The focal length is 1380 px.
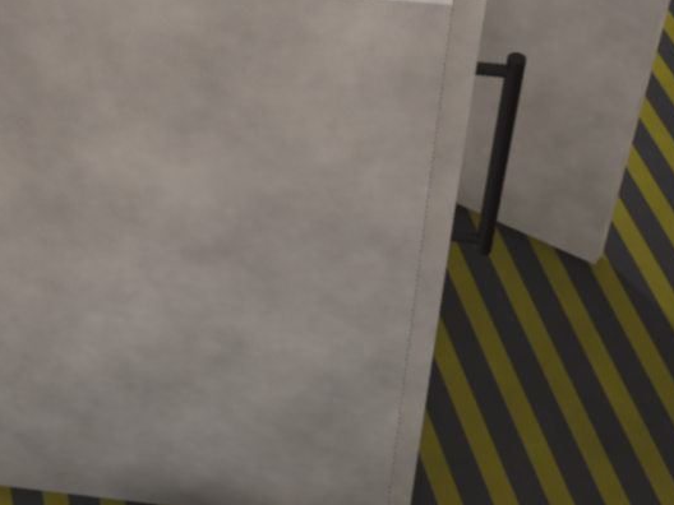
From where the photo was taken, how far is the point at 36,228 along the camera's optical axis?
2.392ft

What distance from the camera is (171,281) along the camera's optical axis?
0.749 m

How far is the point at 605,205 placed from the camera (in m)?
1.031

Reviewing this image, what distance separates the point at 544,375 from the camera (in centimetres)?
100.2

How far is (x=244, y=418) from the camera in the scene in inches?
32.81

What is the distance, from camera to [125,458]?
0.878 metres

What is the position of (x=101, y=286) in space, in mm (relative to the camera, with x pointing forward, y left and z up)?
(758, 130, -19)

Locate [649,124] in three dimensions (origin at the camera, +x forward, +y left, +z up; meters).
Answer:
(1.195, -0.267, 0.110)

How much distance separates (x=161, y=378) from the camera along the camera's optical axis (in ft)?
2.666

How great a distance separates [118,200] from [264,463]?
23.4cm

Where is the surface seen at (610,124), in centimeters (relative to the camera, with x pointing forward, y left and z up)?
(98.0, -19.2, 9.0)

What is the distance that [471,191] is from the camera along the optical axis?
3.601 feet

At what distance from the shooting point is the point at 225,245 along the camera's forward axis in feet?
2.374

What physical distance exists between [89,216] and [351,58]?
17.8 cm
